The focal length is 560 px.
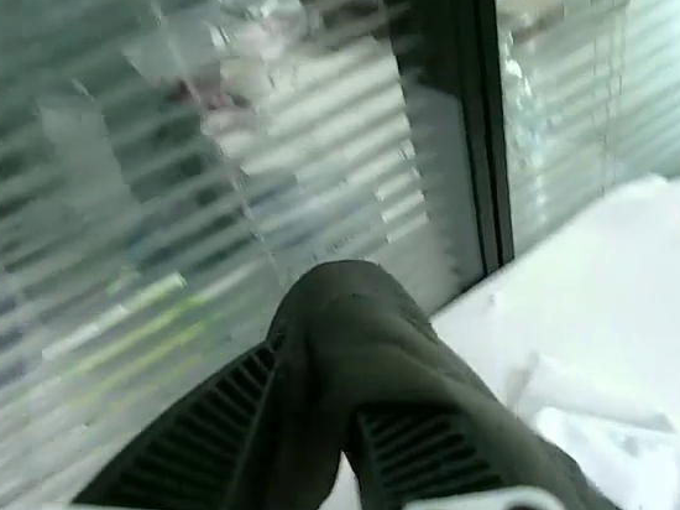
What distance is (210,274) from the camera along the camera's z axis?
16.27 inches

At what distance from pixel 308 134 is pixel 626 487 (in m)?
0.305

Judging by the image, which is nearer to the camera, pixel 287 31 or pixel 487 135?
pixel 287 31

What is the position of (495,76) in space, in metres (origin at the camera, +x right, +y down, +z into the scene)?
(0.116, -0.134, 0.421)

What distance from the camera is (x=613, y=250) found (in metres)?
0.472

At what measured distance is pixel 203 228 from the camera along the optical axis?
0.392 meters

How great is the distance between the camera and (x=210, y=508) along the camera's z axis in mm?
81

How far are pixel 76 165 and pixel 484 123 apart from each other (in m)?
0.300

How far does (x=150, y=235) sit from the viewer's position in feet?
1.230

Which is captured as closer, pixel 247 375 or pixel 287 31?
pixel 247 375

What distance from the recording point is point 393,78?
0.411m

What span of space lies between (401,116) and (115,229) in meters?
0.223

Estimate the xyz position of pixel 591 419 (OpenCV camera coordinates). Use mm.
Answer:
(168, 110, 376)

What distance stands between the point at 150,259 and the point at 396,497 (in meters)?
0.335

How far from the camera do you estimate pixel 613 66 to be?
515mm

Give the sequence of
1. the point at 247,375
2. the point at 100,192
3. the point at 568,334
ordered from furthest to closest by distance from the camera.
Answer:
the point at 568,334 > the point at 100,192 > the point at 247,375

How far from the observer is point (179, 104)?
13.49 inches

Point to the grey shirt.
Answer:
(357, 342)
